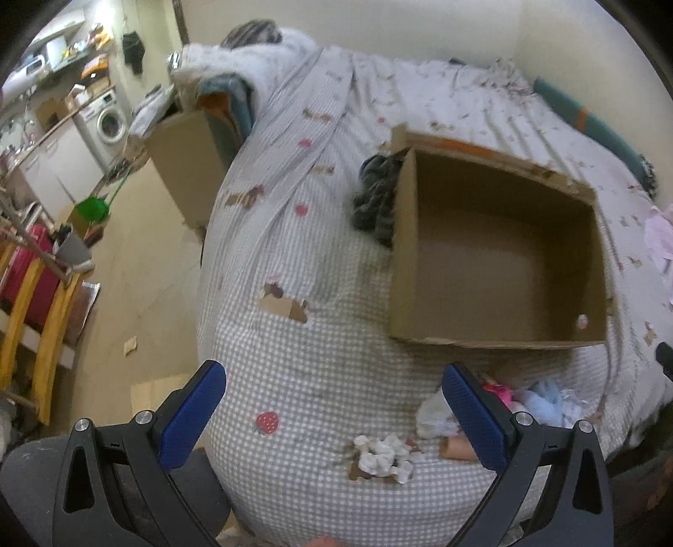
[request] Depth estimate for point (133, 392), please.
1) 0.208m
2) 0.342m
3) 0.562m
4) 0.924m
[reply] 3
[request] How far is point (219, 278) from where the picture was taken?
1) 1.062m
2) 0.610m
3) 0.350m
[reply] 3
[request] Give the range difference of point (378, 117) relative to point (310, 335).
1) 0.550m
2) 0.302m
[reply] 2
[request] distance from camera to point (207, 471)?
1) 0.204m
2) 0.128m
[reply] 1
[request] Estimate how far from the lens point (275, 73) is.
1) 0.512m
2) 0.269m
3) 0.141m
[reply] 1
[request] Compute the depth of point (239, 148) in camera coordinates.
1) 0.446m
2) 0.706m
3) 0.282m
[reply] 1
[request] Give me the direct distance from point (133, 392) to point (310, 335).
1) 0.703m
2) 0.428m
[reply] 1
